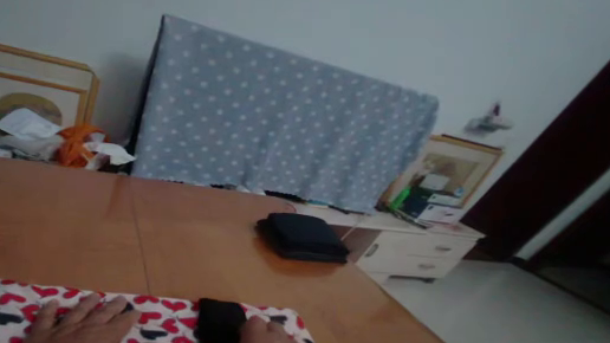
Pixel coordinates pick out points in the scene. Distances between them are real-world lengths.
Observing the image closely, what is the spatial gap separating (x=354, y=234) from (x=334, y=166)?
44.2cm

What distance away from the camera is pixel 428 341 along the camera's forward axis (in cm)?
60.0

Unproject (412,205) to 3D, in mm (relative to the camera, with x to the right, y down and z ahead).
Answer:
(589, 275, 2402)

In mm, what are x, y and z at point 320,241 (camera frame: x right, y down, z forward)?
(28, 181, 750)

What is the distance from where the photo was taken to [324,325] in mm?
533

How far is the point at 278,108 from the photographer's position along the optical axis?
1.553 m

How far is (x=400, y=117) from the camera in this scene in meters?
1.888

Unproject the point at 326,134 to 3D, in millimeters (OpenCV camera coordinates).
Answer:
(76, -201, 1730)

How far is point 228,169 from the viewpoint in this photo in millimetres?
1602

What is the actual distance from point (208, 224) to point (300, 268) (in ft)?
0.702

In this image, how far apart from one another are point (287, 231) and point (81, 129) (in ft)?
3.478

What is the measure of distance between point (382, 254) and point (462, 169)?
3.270 ft

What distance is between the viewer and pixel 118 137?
1400mm

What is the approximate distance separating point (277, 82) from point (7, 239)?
124.5 cm

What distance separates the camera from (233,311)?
44.6 cm

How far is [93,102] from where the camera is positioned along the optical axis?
4.624 feet

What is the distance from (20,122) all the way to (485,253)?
3.471 m

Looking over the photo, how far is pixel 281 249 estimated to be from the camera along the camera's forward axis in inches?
28.40
